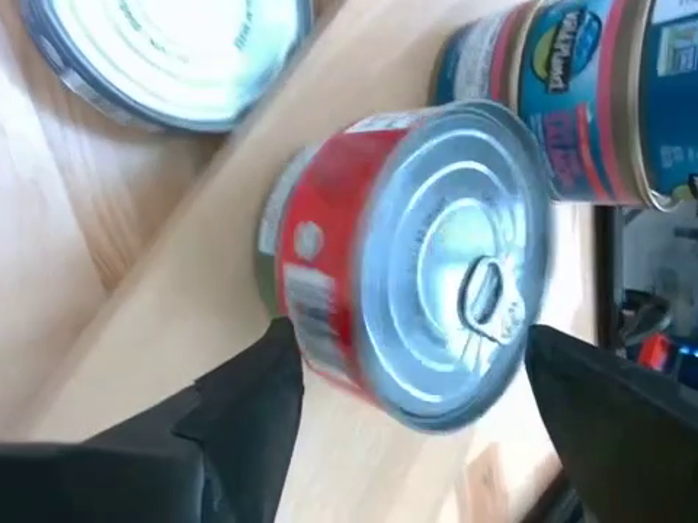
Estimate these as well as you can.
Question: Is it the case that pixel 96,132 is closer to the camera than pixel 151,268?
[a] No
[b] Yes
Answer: a

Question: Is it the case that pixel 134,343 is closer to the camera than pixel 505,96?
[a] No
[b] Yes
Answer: b

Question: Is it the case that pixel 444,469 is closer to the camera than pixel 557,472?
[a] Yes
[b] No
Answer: a

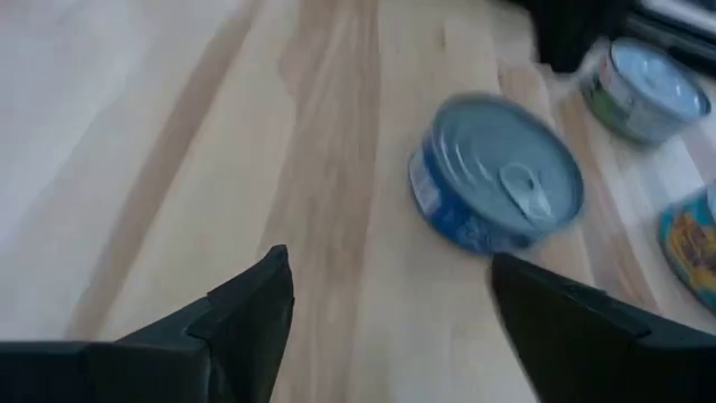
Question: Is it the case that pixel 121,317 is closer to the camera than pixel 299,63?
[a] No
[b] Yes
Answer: b

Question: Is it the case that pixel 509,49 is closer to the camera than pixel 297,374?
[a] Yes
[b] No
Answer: b

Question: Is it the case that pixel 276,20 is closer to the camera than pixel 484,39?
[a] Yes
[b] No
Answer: a

